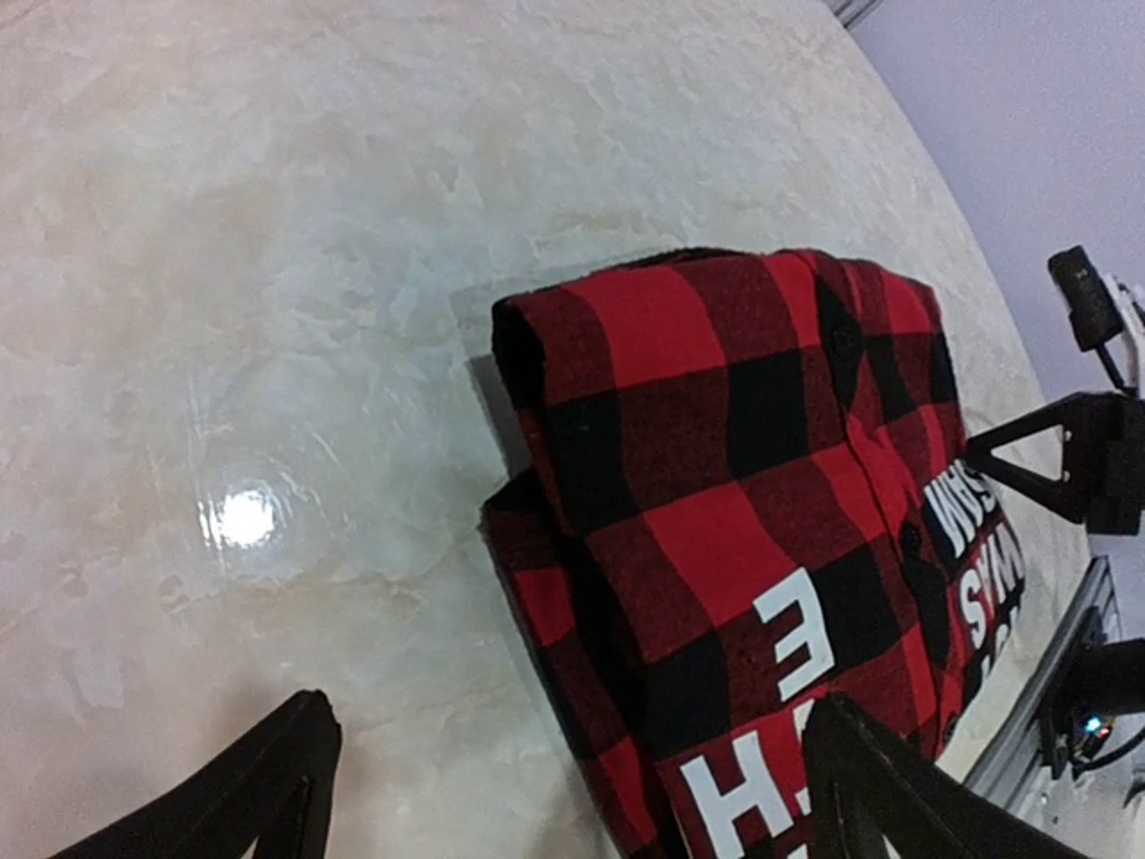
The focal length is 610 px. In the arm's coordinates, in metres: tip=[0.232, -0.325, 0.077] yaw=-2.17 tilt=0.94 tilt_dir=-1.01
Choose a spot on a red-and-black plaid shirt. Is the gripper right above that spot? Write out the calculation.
Red-and-black plaid shirt: pixel (748, 528)
Spot straight below the gripper: (441, 703)
Offset right in the picture ≈ 0.083 m
Offset up in the picture ≈ 0.052 m
Picture right, in the arm's axes = (cos(yaw), sin(yaw)) = (cos(-2.17), sin(-2.17)) = (-0.564, -0.826)
Picture up, in the arm's axes = (-sin(yaw), cos(yaw)) = (0.826, -0.564)
Move = offset right · picture right + offset up · picture up = 0.083 · (-0.564, -0.826) + 0.052 · (0.826, -0.564) = (-0.004, -0.098) m
Target = tip + move = (0.232, -0.325) + (-0.004, -0.098) = (0.228, -0.423) m
Length of the move = √((-0.004)² + (-0.098)²) = 0.098 m
Lined up (within 0.02 m)? 0.098 ≥ 0.02, so no
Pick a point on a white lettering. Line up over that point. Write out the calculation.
White lettering: pixel (721, 809)
Spot straight below the gripper: (441, 703)
Offset right in the picture ≈ 0.076 m
Offset up in the picture ≈ -0.034 m
Picture right, in the arm's axes = (cos(yaw), sin(yaw)) = (cos(-2.17), sin(-2.17)) = (-0.564, -0.826)
Picture up, in the arm's axes = (-sin(yaw), cos(yaw)) = (0.826, -0.564)
Move = offset right · picture right + offset up · picture up = 0.076 · (-0.564, -0.826) + (-0.034) · (0.826, -0.564) = (-0.071, -0.044) m
Target = tip + move = (0.232, -0.325) + (-0.071, -0.044) = (0.161, -0.369) m
Length of the move = √((-0.071)² + (-0.044)²) = 0.084 m
Lined up already (within 0.02 m)? 0.084 ≥ 0.02, so no
